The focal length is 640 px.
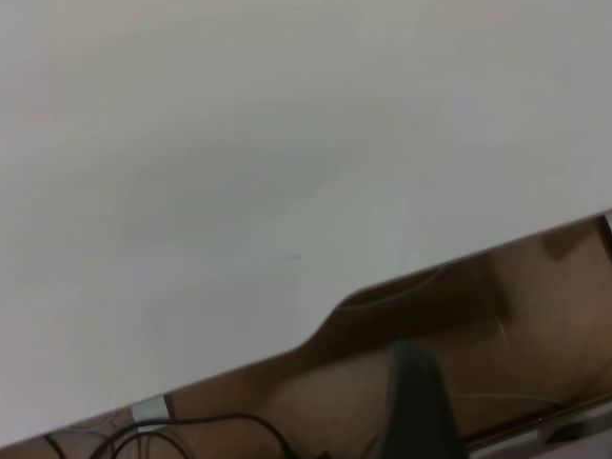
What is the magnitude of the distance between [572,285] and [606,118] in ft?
2.969

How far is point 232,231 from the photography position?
1.481ft

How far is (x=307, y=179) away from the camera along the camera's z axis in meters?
0.461

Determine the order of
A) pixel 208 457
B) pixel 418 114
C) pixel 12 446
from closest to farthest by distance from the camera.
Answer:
pixel 12 446 → pixel 418 114 → pixel 208 457

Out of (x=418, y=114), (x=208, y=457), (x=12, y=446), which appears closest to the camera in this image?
(x=12, y=446)

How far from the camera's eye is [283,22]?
1.606ft

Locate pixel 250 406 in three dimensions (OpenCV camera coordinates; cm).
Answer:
(-10.9, 34.6, 125.5)

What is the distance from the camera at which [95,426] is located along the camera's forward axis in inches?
49.21

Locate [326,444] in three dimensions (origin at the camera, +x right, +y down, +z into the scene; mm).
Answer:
(38, 414, 1235)

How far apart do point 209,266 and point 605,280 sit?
1090 mm

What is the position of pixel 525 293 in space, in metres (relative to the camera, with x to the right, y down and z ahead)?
(0.439, 0.128, 1.297)

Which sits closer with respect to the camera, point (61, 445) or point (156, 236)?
point (156, 236)

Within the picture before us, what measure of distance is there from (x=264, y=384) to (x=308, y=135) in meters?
0.881

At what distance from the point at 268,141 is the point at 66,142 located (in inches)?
5.62

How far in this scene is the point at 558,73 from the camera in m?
0.483

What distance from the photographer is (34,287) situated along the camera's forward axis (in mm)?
440

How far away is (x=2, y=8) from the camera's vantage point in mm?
488

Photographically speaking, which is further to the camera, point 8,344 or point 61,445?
point 61,445

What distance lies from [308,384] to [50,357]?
87.7 cm

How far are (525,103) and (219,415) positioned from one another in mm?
957

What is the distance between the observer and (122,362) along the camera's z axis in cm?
42.9

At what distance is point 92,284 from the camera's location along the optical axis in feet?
1.448

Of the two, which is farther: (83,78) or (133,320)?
(83,78)
